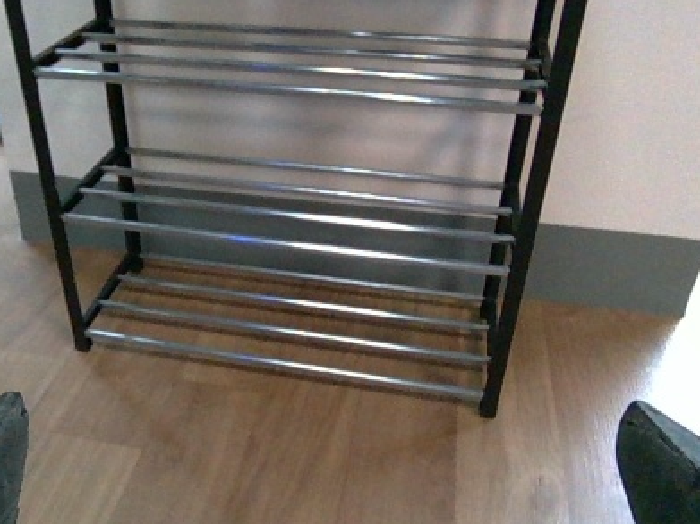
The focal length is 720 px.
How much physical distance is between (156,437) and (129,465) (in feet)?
0.15

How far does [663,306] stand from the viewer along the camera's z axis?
97.5 centimetres

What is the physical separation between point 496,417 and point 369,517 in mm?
202

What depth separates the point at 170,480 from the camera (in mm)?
712

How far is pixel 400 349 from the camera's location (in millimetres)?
859

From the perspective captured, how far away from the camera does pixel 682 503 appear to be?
0.09 metres

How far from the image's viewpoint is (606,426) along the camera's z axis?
0.81 meters

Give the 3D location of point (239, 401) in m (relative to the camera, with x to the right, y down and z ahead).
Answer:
(-0.128, 0.160, 0.808)

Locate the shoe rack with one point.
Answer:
(294, 86)

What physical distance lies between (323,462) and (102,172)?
1.531 ft

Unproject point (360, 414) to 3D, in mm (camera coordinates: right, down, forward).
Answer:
(10, 169, 801)

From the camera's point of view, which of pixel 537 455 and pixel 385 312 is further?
pixel 385 312

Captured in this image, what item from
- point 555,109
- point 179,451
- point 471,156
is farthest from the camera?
point 471,156

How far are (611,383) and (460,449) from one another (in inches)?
8.61

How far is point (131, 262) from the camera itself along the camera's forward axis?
982 millimetres

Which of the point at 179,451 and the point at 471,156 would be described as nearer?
the point at 179,451

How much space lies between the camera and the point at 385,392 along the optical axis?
0.83 metres

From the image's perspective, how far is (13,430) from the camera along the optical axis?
0.290ft
